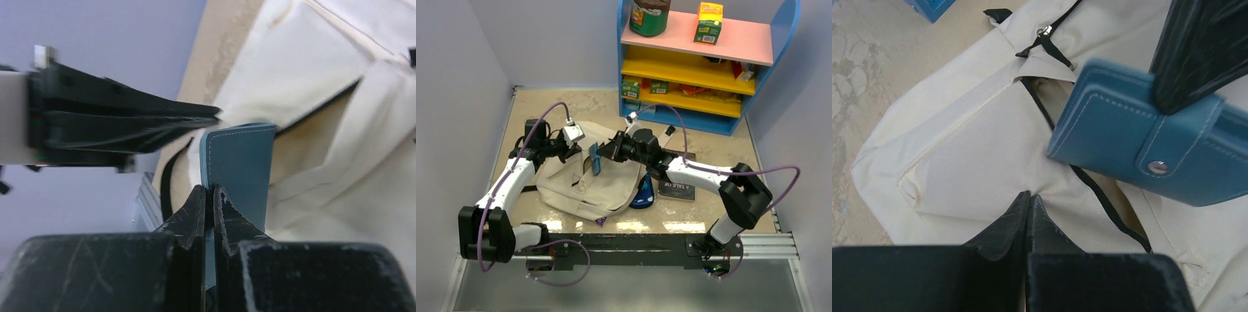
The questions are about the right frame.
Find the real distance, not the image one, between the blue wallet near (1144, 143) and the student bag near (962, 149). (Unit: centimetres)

I'd say 14.7 centimeters.

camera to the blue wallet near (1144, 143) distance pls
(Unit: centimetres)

12.8 centimeters, roughly.

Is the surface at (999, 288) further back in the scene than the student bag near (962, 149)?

No

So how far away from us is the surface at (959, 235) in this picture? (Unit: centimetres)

About 21.5 centimeters from the camera.

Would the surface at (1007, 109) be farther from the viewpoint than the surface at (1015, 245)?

Yes

